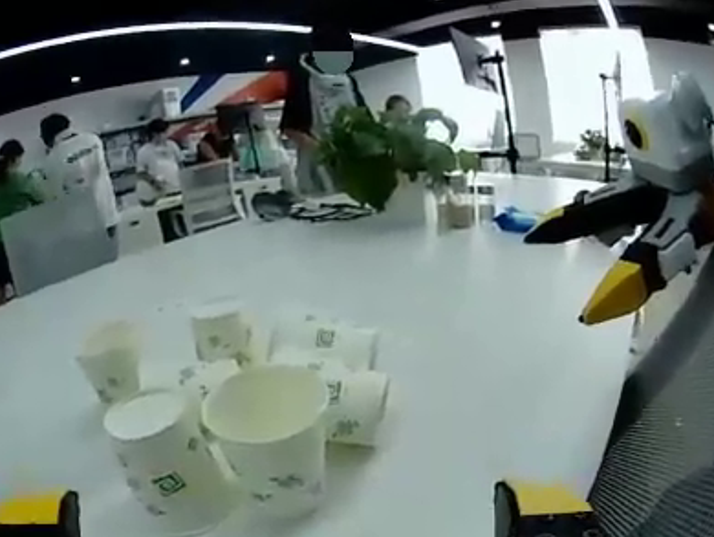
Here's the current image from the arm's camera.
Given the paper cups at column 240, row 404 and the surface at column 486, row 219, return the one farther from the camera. The surface at column 486, row 219.
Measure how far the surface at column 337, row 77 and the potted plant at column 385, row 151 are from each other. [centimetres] ~117.3 cm.
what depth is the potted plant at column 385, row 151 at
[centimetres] ~81.6 cm.
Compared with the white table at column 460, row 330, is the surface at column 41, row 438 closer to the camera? Yes.
